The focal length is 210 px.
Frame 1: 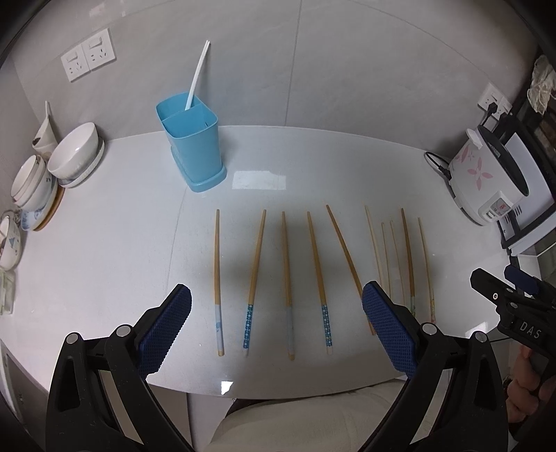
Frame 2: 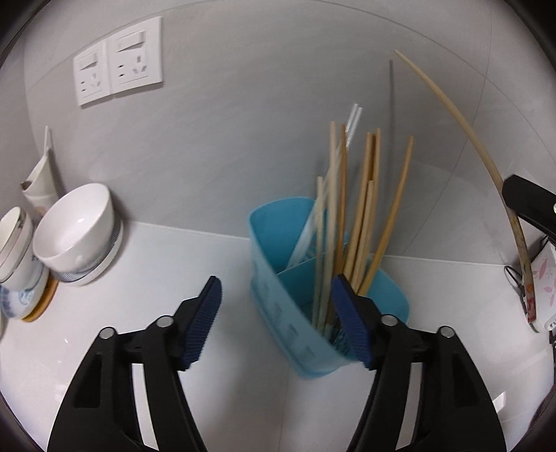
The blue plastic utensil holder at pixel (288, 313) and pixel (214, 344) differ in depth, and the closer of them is the blue plastic utensil holder at pixel (288, 313).
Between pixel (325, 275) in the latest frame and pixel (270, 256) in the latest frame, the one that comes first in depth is pixel (325, 275) in the latest frame.
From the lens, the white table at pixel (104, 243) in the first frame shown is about 31.4 centimetres away.
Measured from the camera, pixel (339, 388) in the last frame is 19.1 centimetres away.
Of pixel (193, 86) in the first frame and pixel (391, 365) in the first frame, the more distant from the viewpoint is pixel (193, 86) in the first frame.
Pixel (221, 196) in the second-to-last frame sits 37.4 centimetres from the camera.
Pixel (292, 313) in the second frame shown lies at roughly 15.2 centimetres from the camera.
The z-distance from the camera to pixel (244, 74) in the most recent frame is 17.3 centimetres.
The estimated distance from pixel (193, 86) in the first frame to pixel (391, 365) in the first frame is 59.7 centimetres.
